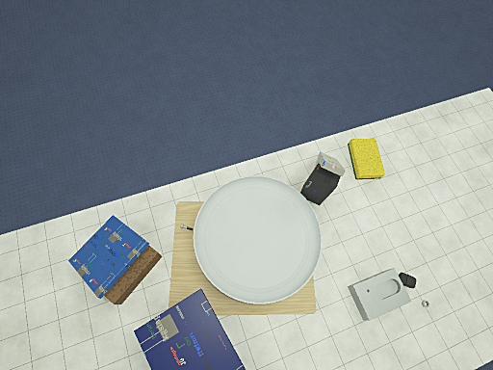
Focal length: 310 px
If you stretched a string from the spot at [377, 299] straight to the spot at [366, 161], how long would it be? 0.31 m.
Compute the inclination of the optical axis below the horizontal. 67°.
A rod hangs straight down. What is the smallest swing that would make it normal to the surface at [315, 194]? 90°.
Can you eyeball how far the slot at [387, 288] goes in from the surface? 0.01 m.
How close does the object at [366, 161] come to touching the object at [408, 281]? 0.22 m.
